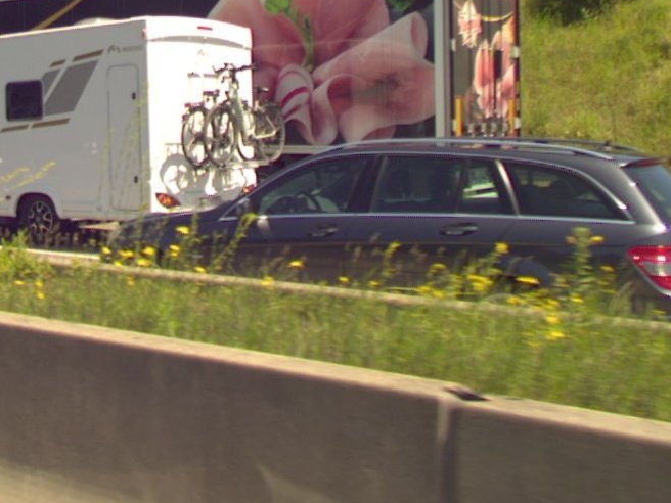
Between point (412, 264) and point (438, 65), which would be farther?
point (438, 65)

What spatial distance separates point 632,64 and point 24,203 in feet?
57.8

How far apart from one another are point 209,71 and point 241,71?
0.58 meters

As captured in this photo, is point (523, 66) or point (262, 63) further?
point (523, 66)

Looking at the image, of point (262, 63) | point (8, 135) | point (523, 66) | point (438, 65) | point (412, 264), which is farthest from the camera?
point (523, 66)

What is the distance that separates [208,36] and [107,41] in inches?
50.1

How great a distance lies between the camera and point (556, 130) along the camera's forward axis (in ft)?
25.2

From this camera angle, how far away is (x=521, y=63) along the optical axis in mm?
16147

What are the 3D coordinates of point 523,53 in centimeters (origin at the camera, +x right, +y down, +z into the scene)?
(271, -291, 1618)

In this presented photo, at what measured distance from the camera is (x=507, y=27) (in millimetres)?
15663

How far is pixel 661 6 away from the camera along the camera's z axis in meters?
28.3

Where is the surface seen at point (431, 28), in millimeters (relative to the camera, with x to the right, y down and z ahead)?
(1247, -2929, 14226)

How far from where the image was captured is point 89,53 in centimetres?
1226

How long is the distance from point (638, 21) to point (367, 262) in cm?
2235

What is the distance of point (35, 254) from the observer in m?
11.9

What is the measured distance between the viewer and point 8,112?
12.9 m

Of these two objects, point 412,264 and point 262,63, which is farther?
point 262,63

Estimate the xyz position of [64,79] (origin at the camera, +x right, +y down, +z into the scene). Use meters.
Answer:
(-3.37, -2.07, 12.42)

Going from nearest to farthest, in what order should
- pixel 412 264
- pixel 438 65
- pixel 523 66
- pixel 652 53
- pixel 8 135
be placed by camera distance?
pixel 412 264, pixel 8 135, pixel 438 65, pixel 523 66, pixel 652 53

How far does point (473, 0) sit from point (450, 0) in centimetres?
56

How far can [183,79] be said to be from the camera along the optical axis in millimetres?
12151

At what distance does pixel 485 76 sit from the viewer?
14.9 meters

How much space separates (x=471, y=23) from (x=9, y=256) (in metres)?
6.94
